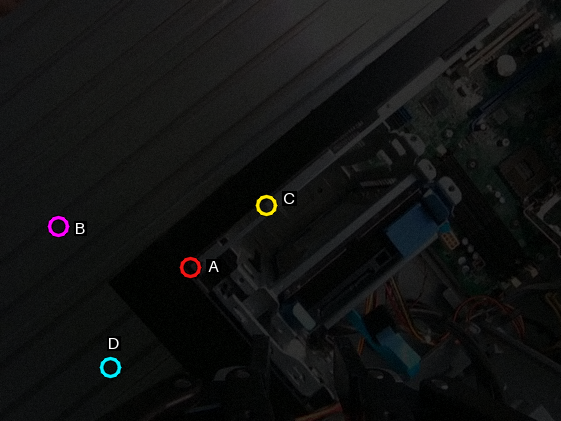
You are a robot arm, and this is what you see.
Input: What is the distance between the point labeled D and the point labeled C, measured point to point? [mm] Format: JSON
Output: {"result_mm": 289}
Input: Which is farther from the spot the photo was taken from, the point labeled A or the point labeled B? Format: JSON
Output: {"result": "point labeled B"}
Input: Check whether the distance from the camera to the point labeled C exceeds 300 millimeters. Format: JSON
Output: {"result": false}
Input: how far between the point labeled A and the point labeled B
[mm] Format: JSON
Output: {"result_mm": 237}
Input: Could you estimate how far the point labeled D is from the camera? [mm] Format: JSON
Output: {"result_mm": 354}
